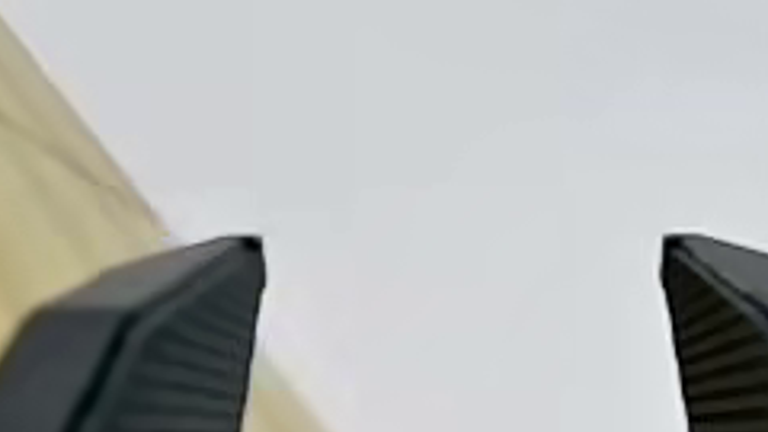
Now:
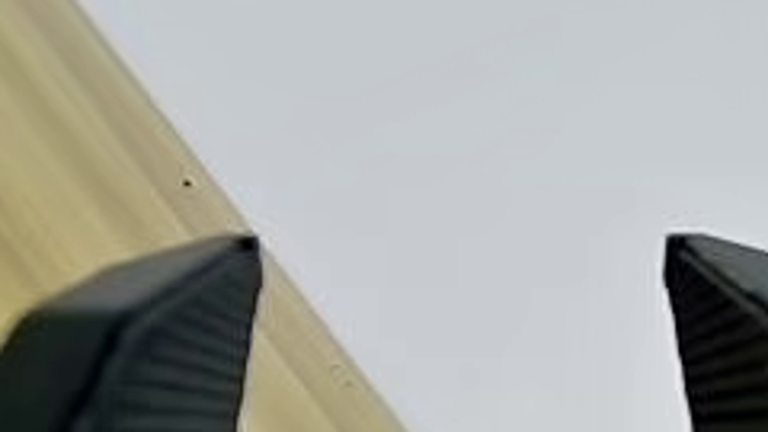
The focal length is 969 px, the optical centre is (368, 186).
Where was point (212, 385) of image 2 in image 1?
on the gripper
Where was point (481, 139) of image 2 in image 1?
out of view
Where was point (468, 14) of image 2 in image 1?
out of view
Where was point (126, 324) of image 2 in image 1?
on the gripper
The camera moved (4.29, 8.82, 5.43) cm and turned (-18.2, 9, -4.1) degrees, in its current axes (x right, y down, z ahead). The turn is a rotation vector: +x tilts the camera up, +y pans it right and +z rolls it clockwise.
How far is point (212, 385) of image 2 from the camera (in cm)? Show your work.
In image 1: it moves with the camera, so can't triangulate
Estimated depth ≈ 8.8 cm
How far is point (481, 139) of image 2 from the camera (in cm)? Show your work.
In image 1: out of view, so can't triangulate
Estimated depth ≈ 65.9 cm
